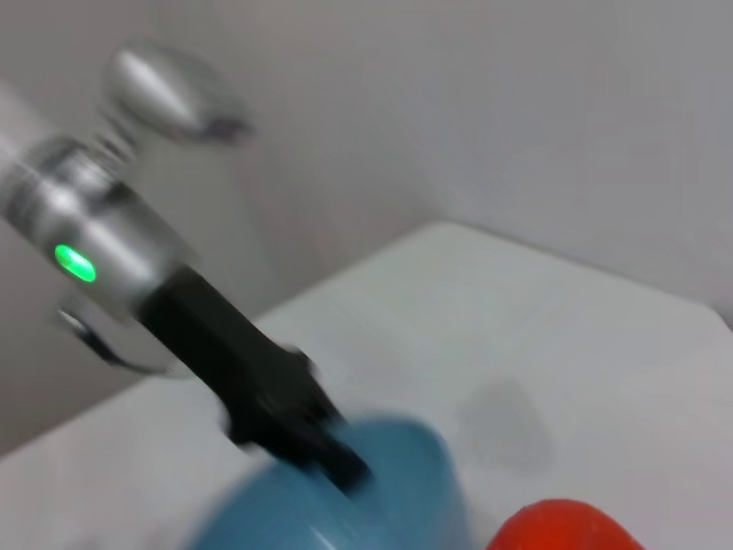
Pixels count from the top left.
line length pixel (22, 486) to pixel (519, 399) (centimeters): 45.5
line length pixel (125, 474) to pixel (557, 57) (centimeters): 49.5
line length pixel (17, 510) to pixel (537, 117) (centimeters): 56.3
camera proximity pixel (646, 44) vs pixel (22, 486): pixel (646, 44)
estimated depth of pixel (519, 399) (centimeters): 51.3
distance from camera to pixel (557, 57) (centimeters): 54.2
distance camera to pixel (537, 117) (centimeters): 59.3
